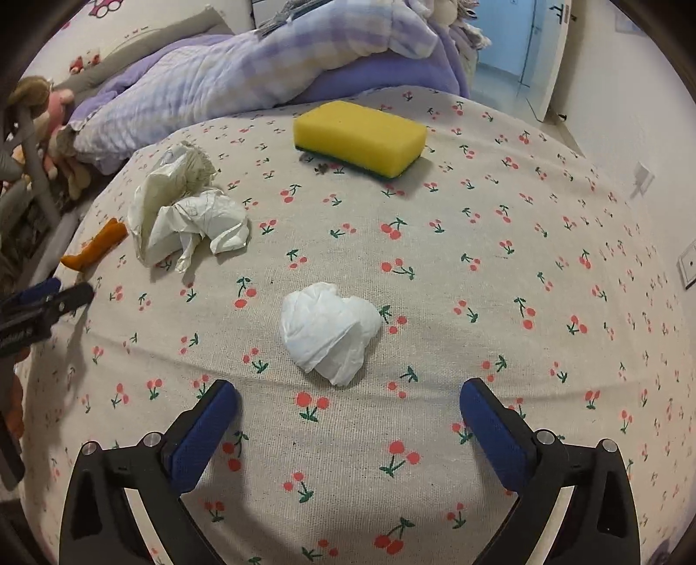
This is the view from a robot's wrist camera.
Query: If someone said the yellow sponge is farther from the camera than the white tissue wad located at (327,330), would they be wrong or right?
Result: Right
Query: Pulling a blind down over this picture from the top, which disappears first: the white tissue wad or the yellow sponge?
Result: The yellow sponge
